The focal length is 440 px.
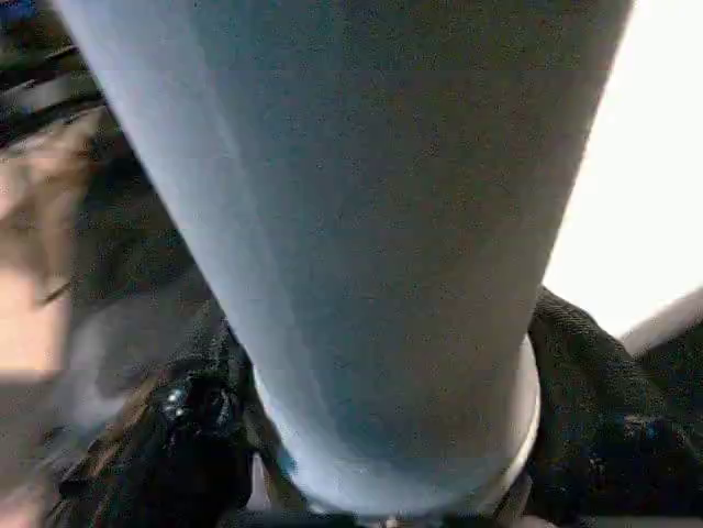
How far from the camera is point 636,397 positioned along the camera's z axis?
65 millimetres

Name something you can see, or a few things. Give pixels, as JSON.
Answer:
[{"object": "standing leg", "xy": [363, 253]}]

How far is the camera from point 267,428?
7.8 centimetres

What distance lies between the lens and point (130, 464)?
0.061 m

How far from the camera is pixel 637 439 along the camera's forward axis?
60mm

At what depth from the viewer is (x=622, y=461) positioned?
6.2 cm

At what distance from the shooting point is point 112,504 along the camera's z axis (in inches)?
2.29

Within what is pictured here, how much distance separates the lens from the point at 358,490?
77 mm

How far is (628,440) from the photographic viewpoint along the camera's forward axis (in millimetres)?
61
